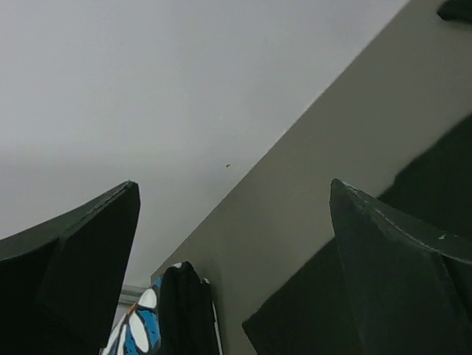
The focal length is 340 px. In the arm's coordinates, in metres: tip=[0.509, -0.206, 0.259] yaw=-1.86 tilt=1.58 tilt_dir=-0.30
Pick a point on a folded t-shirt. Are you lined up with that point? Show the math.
Folded t-shirt: pixel (152, 329)
Where the gripper would land if lowered straight down: (459, 297)
Gap right in the image ≈ -0.337 m
Gap up in the image ≈ 0.024 m (as if seen from straight overhead; perspective puts the point's pixel below the landing spot)
Image right, in the arm's axes = (cos(yaw), sin(yaw)) = (cos(-1.86), sin(-1.86)) = (-0.285, -0.958)
Image up, in the arm's axes = (-sin(yaw), cos(yaw)) = (0.958, -0.285)
Move = gap right × image right + gap up × image up = -0.337 × (-0.285, -0.958) + 0.024 × (0.958, -0.285) = (0.119, 0.316) m
Target = tip + move = (0.509, -0.206) + (0.119, 0.316) = (0.628, 0.110) m
Distance to move = √(0.119² + 0.316²) = 0.338 m
Lined up (within 0.02 m)? 0.338 ≥ 0.02, so no
